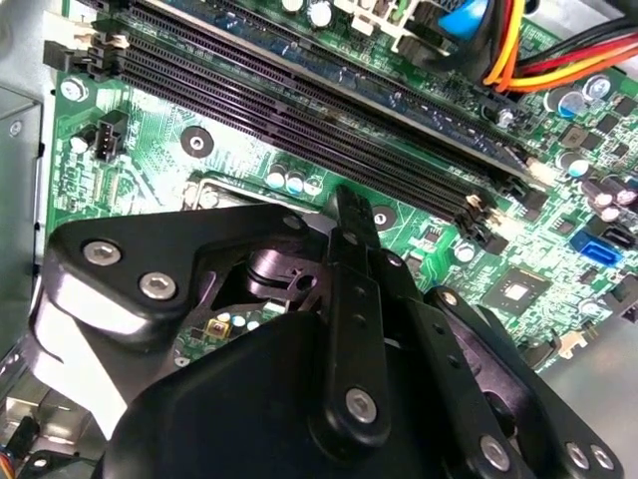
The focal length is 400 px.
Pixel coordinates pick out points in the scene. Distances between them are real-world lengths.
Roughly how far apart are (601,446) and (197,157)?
14.4 centimetres

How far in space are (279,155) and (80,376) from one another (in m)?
0.10

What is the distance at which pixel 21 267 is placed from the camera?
0.584ft

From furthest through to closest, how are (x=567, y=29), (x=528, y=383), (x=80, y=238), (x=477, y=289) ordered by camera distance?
1. (x=477, y=289)
2. (x=567, y=29)
3. (x=528, y=383)
4. (x=80, y=238)

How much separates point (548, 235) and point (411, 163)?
68 mm

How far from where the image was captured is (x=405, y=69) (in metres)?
0.13

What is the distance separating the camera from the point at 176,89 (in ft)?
0.42

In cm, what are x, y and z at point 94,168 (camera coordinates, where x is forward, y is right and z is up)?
(15.0, -8.6, 2.7)

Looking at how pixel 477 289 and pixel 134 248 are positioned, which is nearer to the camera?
pixel 134 248

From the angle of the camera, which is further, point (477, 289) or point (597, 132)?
point (477, 289)

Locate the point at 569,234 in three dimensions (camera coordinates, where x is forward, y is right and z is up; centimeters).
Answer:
(15.7, 10.1, 0.1)

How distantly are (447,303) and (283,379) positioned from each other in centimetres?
6.4

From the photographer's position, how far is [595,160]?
139 millimetres

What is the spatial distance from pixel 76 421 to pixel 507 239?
211 mm

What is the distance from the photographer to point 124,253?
0.07m

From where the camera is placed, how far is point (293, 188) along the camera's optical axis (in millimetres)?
145

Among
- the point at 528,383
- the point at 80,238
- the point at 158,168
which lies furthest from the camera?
the point at 158,168

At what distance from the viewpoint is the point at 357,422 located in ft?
0.20

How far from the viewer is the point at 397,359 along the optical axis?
0.09 m

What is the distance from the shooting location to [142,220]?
8.3cm

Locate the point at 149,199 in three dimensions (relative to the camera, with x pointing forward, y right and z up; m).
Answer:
(0.156, -0.067, 0.015)

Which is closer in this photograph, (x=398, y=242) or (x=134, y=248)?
(x=134, y=248)

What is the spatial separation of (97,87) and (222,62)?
0.05 metres
